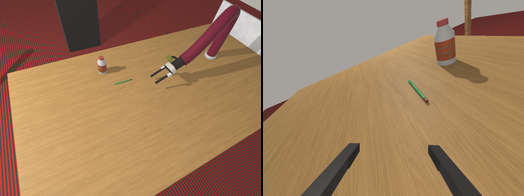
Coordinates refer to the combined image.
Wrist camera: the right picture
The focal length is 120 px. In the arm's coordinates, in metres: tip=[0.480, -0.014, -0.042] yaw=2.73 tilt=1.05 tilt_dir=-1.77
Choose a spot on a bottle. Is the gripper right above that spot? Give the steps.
Bottle: pixel (445, 43)
Going straight down, the gripper lands at: (404, 166)
Gap right in the picture ≈ 0.155 m
Gap up in the picture ≈ 0.278 m
Picture right, in the arm's axes = (cos(yaw), sin(yaw)) = (cos(2.73), sin(2.73)) = (-0.916, 0.400)
Picture up, in the arm's axes = (-sin(yaw), cos(yaw)) = (-0.400, -0.916)
Move = gap right * picture right + gap up * picture up = 0.155 * (-0.916, 0.400) + 0.278 * (-0.400, -0.916) = (-0.253, -0.193) m
Goal = tip + move = (0.480, -0.014) + (-0.253, -0.193) = (0.227, -0.207) m
Distance to move = sqrt((-0.253)^2 + (-0.193)^2) = 0.318 m
Lined up (within 0.02 m)? 0.318 >= 0.02, so no
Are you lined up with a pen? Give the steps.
Pen: pixel (419, 92)
Going straight down, the gripper lands at: (404, 166)
Gap right in the picture ≈ 0.049 m
Gap up in the picture ≈ 0.161 m
Picture right, in the arm's axes = (cos(yaw), sin(yaw)) = (cos(2.73), sin(2.73)) = (-0.916, 0.400)
Picture up, in the arm's axes = (-sin(yaw), cos(yaw)) = (-0.400, -0.916)
Move = gap right * picture right + gap up * picture up = 0.049 * (-0.916, 0.400) + 0.161 * (-0.400, -0.916) = (-0.109, -0.128) m
Goal = tip + move = (0.480, -0.014) + (-0.109, -0.128) = (0.371, -0.142) m
Distance to move = sqrt((-0.109)^2 + (-0.128)^2) = 0.168 m
Lined up (within 0.02 m)? 0.168 >= 0.02, so no
